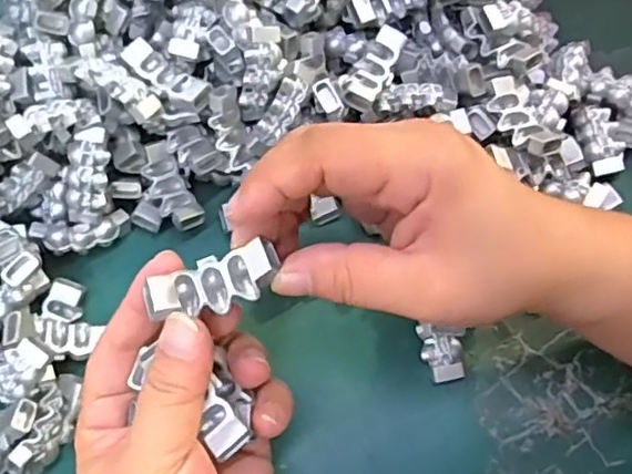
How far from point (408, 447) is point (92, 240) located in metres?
0.184

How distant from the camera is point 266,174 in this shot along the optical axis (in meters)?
0.207

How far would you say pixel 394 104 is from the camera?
0.324 m

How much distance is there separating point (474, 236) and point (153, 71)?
0.185 meters

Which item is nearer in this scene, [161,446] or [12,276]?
[161,446]

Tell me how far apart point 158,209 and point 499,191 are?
0.184m

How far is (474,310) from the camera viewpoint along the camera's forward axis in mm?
219

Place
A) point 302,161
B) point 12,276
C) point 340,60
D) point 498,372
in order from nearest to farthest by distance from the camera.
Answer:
point 302,161, point 12,276, point 498,372, point 340,60

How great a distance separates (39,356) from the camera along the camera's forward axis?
0.936 ft

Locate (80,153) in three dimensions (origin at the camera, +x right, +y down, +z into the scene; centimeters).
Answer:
(-11.0, -3.9, 30.3)

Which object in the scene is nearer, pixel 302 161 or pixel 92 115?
pixel 302 161

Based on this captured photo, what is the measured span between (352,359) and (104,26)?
0.208 meters

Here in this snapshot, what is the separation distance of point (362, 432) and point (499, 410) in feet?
0.218

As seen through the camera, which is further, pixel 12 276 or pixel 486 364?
pixel 486 364

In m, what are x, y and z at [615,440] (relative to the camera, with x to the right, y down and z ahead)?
(0.139, 0.094, 0.301)

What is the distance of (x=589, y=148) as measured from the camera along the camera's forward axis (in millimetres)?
335

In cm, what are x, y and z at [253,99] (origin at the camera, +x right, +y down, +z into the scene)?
(-3.0, -6.7, 31.5)

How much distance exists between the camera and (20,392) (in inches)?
11.36

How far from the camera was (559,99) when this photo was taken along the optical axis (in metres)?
0.328

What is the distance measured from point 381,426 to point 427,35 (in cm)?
20.7

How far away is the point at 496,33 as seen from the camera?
0.334m

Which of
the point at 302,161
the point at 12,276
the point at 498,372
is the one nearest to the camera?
the point at 302,161

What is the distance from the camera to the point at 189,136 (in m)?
0.330
